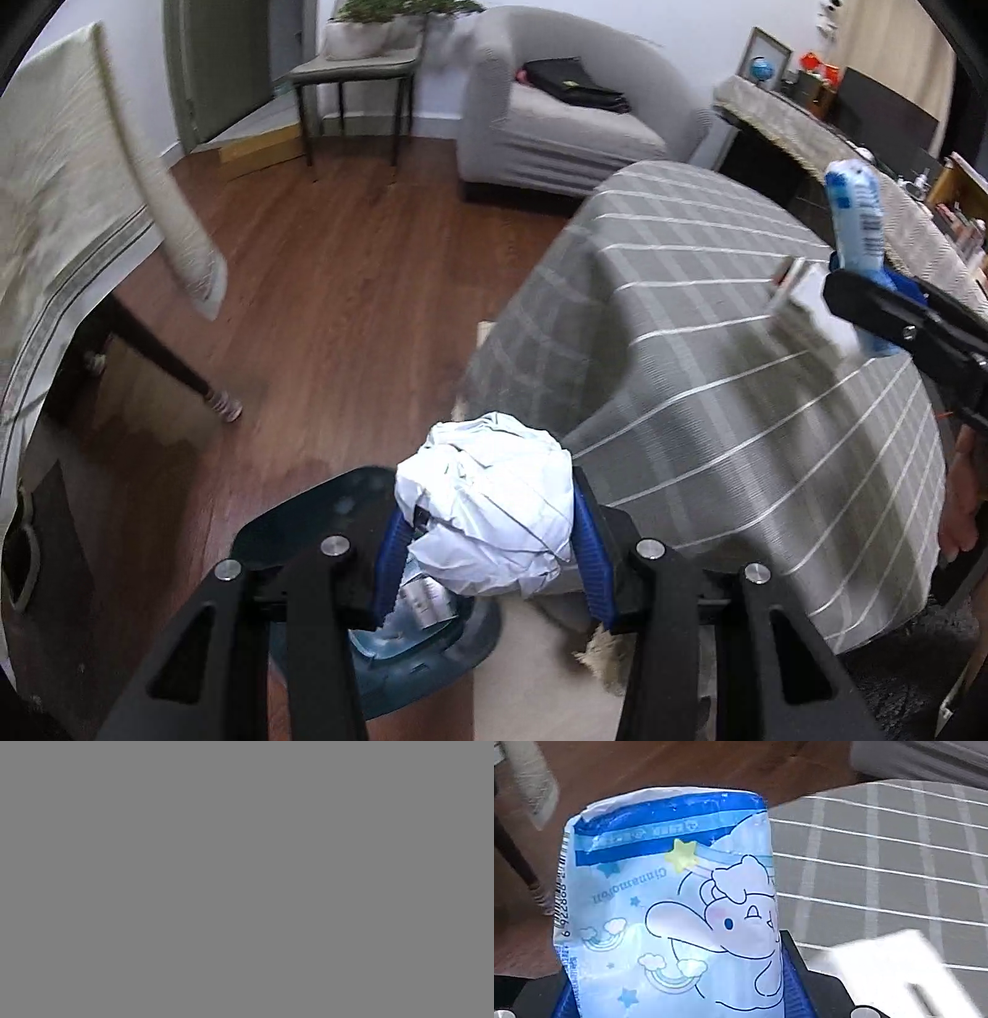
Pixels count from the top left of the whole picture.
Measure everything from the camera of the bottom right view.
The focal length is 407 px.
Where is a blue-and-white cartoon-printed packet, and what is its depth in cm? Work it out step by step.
Position in the image: (676, 950)
Edge pixels: (553, 945), (777, 925)
Size in the image = √((777 − 553)² + (945 − 925)²) = 225 px
True size ≈ 5.8 cm
Depth = focal length × true size ÷ size in the image = 407 × 5.8 ÷ 225 = 10.5 cm
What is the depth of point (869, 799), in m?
0.286
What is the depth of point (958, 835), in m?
0.249
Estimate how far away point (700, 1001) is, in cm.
9.4
